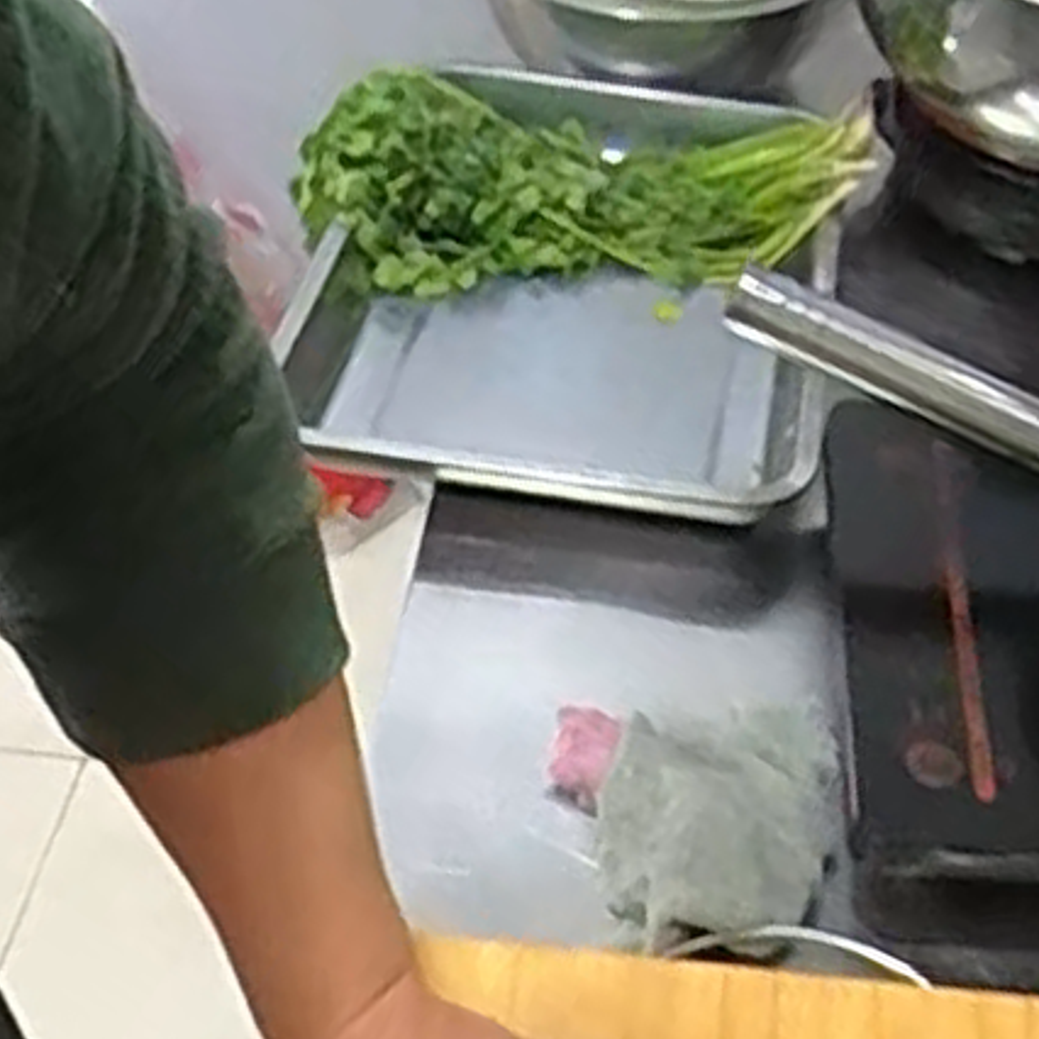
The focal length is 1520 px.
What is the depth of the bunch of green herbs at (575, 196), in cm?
92.9
